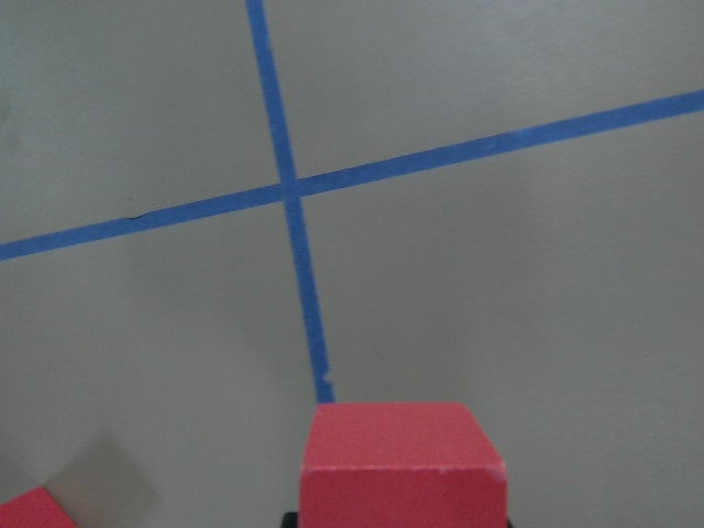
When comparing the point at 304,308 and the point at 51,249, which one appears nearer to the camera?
the point at 304,308

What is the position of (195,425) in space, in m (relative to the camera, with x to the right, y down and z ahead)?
(-0.088, 0.092, 0.285)

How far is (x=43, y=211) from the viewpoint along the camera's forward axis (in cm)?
31.1

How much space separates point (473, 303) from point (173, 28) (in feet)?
0.77

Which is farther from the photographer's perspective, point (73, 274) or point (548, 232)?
point (73, 274)

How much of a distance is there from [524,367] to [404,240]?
0.290 ft

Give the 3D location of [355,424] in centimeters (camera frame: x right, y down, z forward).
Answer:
(0.1, 4.7, 14.7)

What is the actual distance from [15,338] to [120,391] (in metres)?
0.08

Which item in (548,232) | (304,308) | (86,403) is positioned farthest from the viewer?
(86,403)

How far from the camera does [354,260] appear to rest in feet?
0.89

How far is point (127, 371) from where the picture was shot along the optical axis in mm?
295

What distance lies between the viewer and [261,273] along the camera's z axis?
28.2cm

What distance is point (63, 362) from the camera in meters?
0.30

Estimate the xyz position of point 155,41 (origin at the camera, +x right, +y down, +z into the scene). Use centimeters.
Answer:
(-11.7, -13.2, 30.2)

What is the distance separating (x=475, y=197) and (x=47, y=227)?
0.835 ft

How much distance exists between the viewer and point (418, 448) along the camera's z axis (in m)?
0.13

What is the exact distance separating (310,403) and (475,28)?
0.22m

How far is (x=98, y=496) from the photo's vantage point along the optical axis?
11.58 inches

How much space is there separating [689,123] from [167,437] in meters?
0.32

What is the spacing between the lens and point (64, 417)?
0.987ft

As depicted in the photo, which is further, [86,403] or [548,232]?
[86,403]

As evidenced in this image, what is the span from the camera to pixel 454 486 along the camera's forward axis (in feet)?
0.39

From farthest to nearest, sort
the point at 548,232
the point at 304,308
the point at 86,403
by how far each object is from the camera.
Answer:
the point at 86,403
the point at 304,308
the point at 548,232
